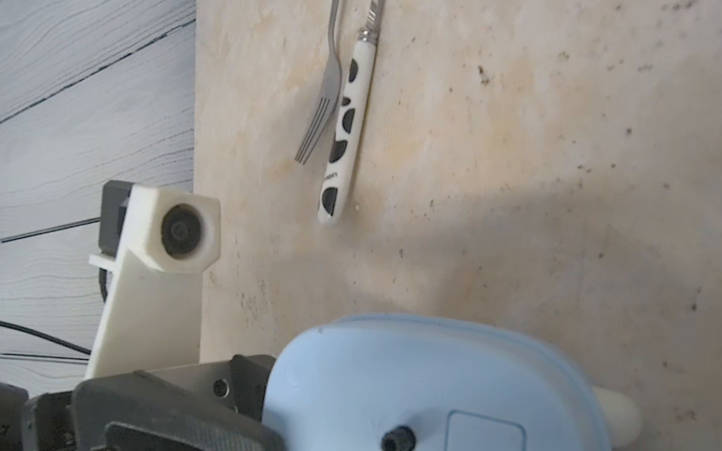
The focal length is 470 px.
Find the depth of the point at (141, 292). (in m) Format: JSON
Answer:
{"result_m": 0.160}
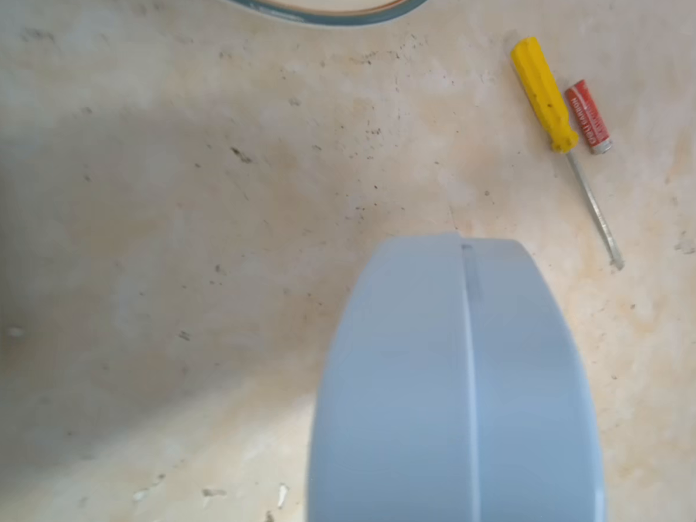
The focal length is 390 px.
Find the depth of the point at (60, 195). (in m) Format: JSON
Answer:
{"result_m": 0.152}
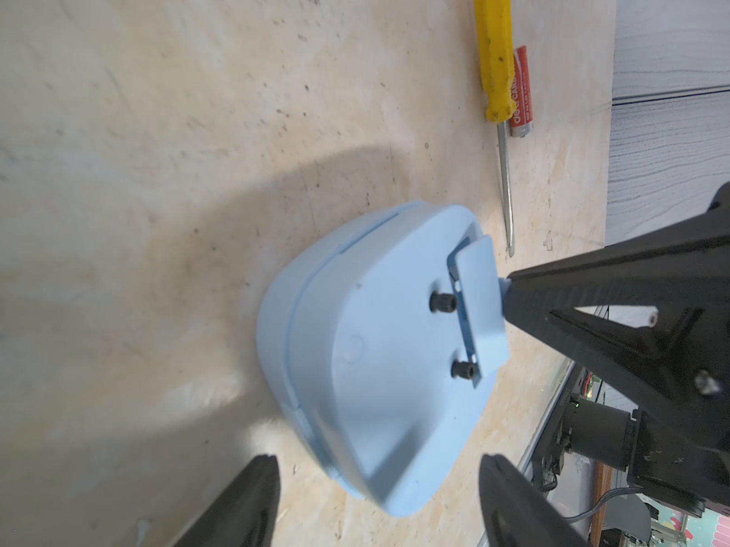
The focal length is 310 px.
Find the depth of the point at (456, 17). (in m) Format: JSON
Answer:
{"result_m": 0.156}
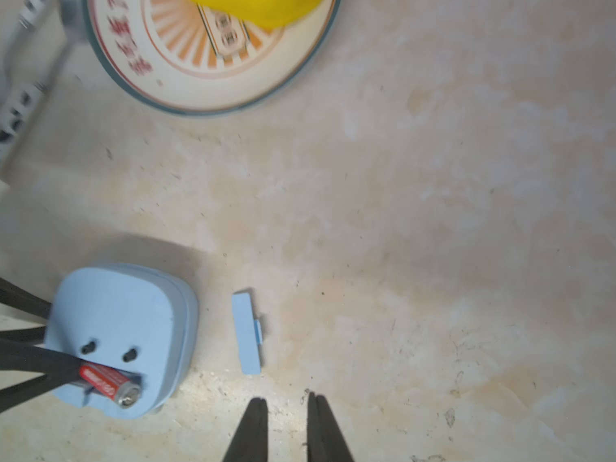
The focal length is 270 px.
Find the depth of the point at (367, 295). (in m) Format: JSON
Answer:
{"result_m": 0.206}
